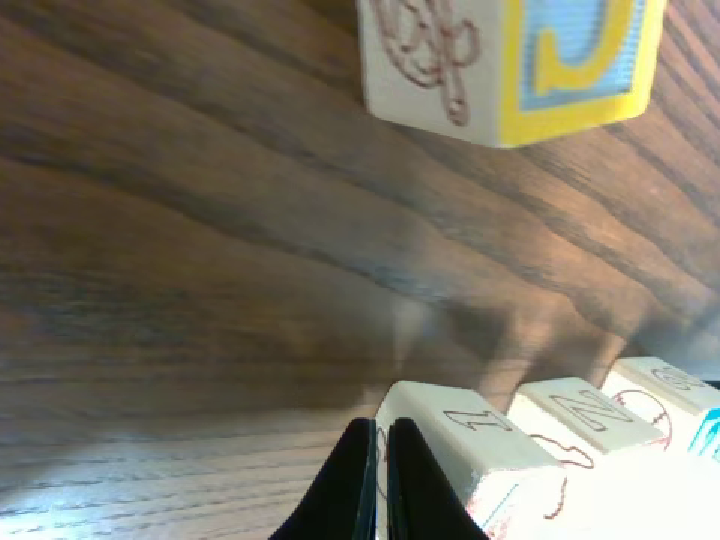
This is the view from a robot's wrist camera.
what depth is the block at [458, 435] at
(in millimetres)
94 millimetres
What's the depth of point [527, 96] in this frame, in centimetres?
5.7 centimetres
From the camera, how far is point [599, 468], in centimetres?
11.2 centimetres
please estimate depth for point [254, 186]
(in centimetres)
7.6 centimetres
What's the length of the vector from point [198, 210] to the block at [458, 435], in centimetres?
6.3 centimetres
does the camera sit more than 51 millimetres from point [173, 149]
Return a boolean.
True
